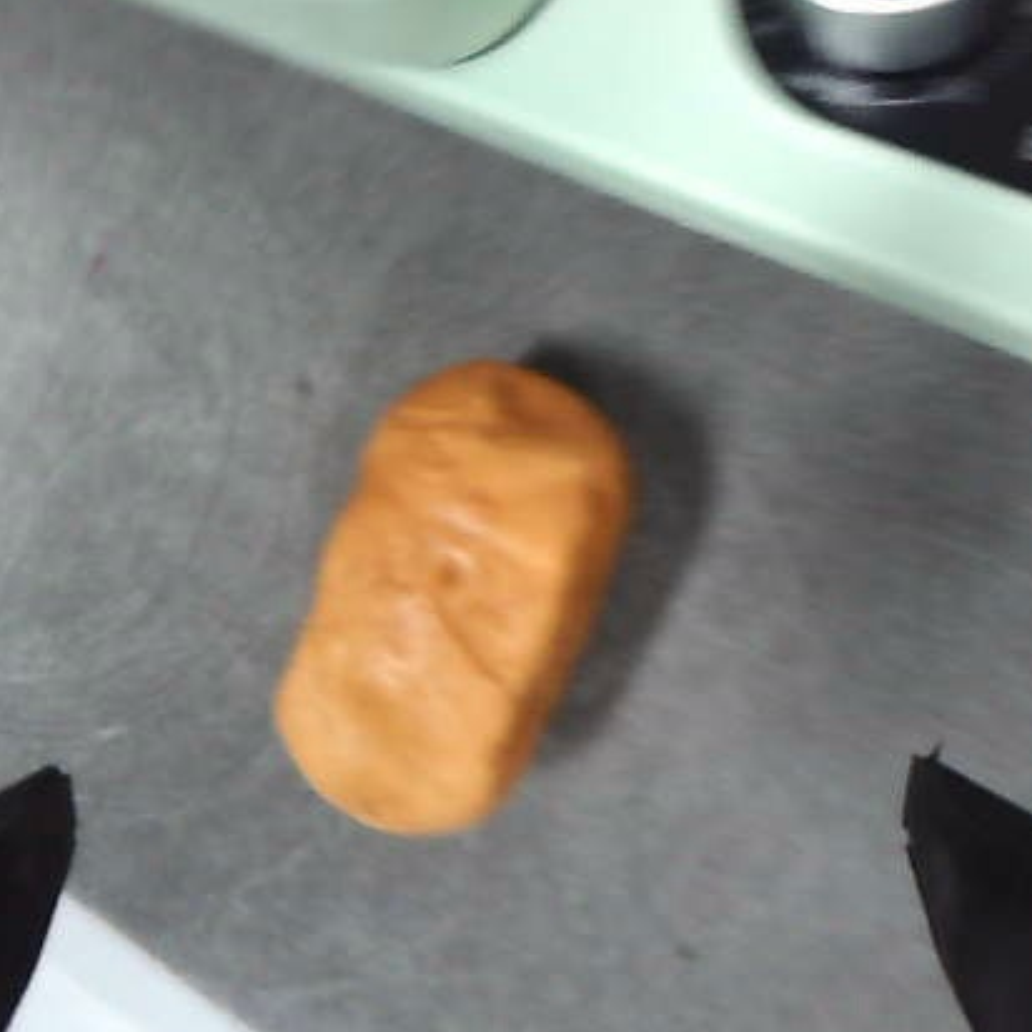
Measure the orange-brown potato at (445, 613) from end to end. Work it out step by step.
Physical size ≈ 9.0 cm
Edges: (358, 820), (546, 377)
Size in pixels = sqrt((546 - 358)^2 + (820 - 377)^2) = 481 px
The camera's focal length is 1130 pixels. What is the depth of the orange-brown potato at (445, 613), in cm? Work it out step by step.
Depth = focal length * physical size / size in pixels = 1130 * 9.0 / 481 = 21.1 cm
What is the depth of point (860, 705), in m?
0.220
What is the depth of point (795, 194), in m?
0.173
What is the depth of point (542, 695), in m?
0.204
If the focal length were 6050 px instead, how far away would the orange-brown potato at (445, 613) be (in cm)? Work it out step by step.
Depth = focal length * physical size / size in pixels = 6050 * 9.0 / 481 = 113.2 cm
